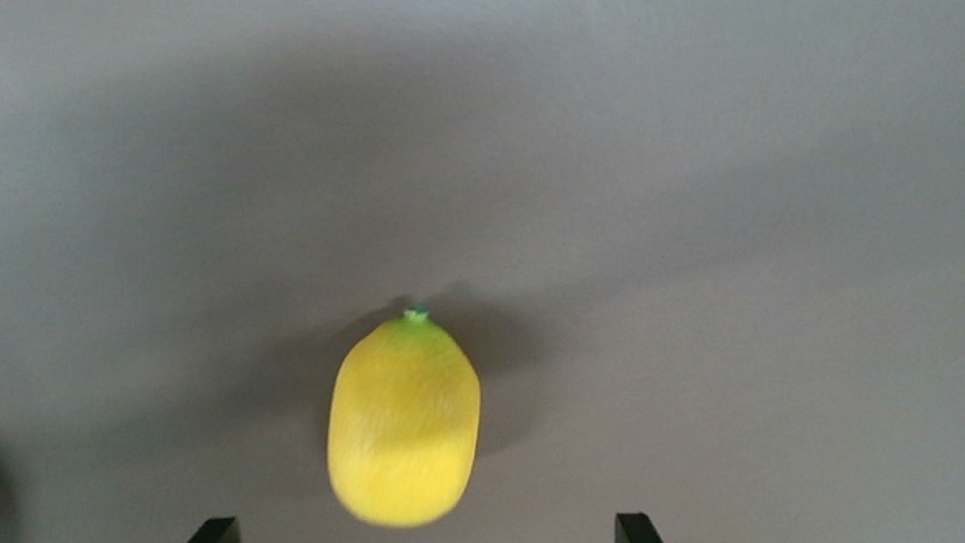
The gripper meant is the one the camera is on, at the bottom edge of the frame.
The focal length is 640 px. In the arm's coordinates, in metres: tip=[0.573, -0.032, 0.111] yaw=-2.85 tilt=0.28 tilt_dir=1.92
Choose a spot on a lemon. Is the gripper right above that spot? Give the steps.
Lemon: pixel (407, 397)
Spot straight below the gripper: (437, 356)
Error right in the picture: about -0.010 m
Error up in the picture: about -0.009 m
Picture right, in the arm's axes = (cos(yaw), sin(yaw)) = (cos(-2.85), sin(-2.85)) = (-0.958, -0.287)
Picture up, in the arm's axes = (-sin(yaw), cos(yaw)) = (0.287, -0.958)
Move = error right * picture right + error up * picture up = -0.010 * (-0.958, -0.287) + (-0.009) * (0.287, -0.958) = (0.007, 0.011) m
Goal = tip + move = (0.573, -0.032) + (0.007, 0.011) = (0.580, -0.021) m
Distance to move = sqrt(0.007^2 + 0.011^2) = 0.013 m
Lined up (within 0.02 m)? 0.013 < 0.02, so yes
